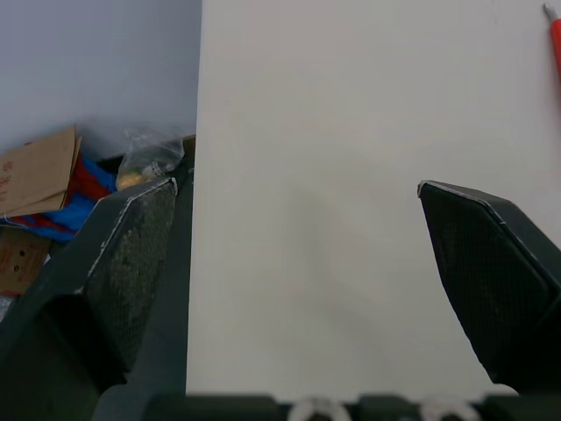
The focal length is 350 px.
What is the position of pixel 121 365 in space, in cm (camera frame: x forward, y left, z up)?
(6.5, 3.0, -3.0)

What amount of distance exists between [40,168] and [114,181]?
6.99 inches

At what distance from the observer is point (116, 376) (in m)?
0.066

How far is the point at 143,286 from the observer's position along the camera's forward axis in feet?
0.243

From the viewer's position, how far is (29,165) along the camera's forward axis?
2.919ft

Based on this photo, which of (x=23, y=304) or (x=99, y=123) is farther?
(x=99, y=123)

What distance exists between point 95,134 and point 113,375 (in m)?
0.974

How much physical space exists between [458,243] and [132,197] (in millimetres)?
73

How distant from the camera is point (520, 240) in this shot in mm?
62

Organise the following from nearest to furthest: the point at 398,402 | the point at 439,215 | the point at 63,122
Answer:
the point at 398,402, the point at 439,215, the point at 63,122

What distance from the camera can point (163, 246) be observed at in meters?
0.089

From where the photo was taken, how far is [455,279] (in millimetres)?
81

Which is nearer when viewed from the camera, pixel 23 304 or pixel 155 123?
pixel 23 304

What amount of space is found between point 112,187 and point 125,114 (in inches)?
8.84

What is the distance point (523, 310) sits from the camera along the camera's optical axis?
0.197 feet

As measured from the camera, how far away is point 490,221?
0.068 m

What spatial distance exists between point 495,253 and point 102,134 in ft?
3.274

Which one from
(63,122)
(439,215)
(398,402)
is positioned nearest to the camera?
(398,402)

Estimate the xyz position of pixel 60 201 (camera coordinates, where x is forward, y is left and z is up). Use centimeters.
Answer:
(83.4, 53.9, 1.9)

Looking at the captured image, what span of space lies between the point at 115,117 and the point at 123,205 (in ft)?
2.998

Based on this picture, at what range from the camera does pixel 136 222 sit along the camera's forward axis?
2.79 inches

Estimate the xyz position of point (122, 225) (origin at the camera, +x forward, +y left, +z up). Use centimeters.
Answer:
(6.5, 3.0, -0.3)

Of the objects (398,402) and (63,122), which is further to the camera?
(63,122)
